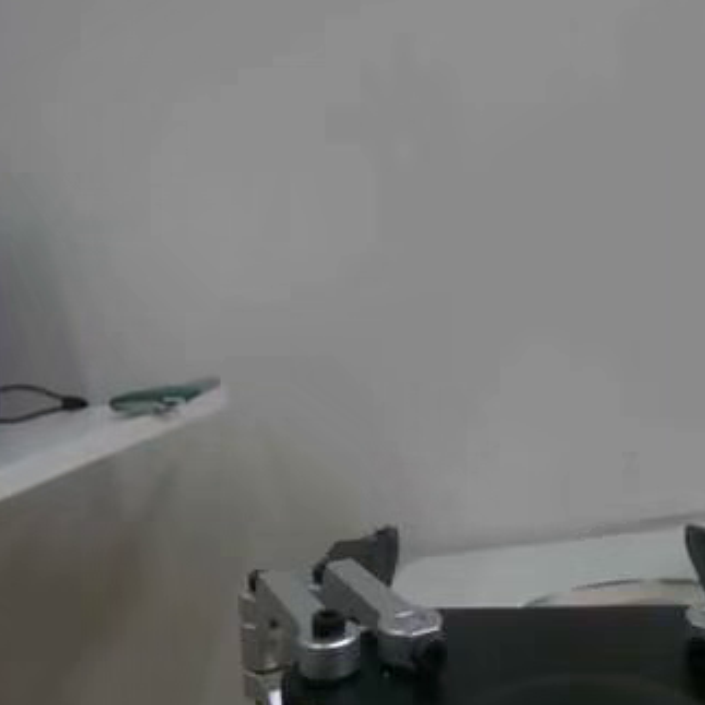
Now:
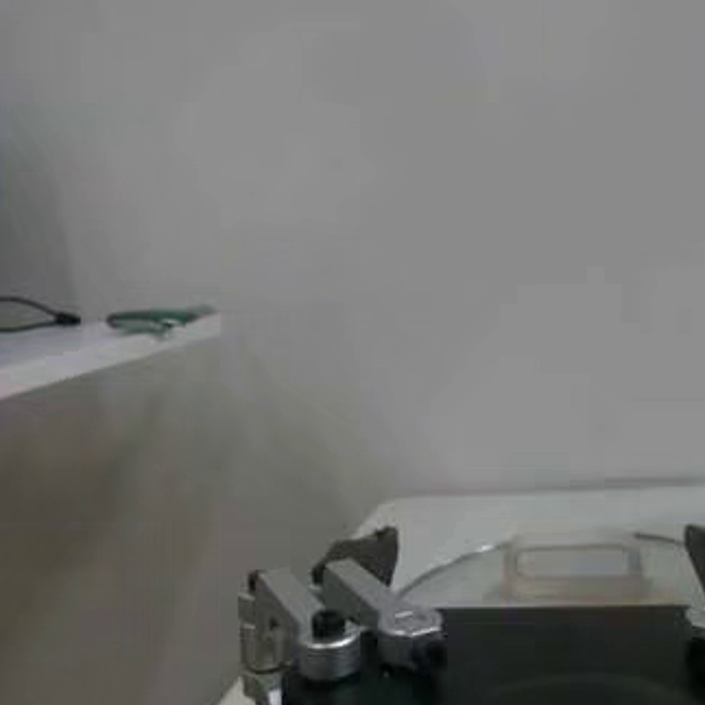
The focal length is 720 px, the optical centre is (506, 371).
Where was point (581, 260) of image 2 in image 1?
[589, 299]
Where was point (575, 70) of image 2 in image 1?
[565, 109]
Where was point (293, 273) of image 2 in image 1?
[298, 337]
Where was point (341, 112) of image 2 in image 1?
[334, 171]
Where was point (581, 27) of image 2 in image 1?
[568, 65]
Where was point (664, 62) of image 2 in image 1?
[655, 92]
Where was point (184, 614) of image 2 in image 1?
[212, 694]
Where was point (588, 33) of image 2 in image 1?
[575, 71]
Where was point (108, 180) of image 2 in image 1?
[106, 259]
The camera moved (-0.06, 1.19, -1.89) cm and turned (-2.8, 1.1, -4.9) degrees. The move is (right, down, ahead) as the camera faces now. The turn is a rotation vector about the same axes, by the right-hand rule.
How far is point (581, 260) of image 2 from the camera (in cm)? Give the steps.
Same point in image 1: (589, 299)
Lens distortion: small
Corrected for the turn = (589, 299) rotated by (2.8, -1.1, 4.9) degrees = (583, 270)
Disparity in y = 270 - 260 = 10 px
Pixels from centre = 270 - 371 = -101 px
Depth = (focal length × move down - pixels from centre × move ahead) / disparity = (720 × 1.19 - (-101) × (-1.89)) / 10 = (856.8 - 190.89) / 10 = 665.91 / 10 = 66.6 cm
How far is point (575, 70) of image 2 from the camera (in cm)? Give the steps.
Same point in image 1: (565, 109)
Lens distortion: small
Corrected for the turn = (565, 109) rotated by (2.8, -1.1, 4.9) degrees = (576, 74)
Disparity in y = 74 - 70 = 4 px, too small to triangulate
Depth ≈ 64.2 cm
